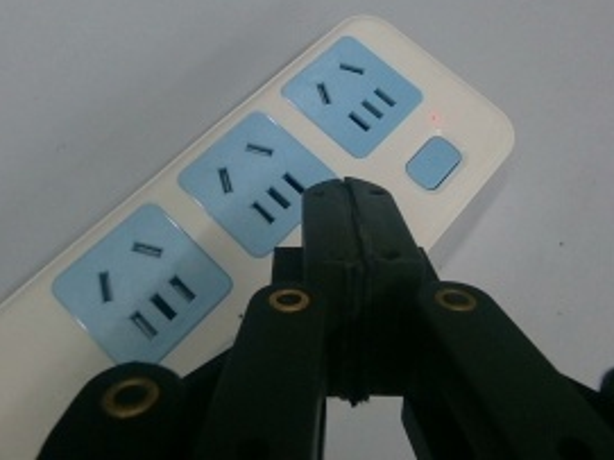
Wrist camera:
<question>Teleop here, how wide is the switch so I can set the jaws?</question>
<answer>1.2 cm</answer>
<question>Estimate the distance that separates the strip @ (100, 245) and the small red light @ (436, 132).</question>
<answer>10.4 cm</answer>
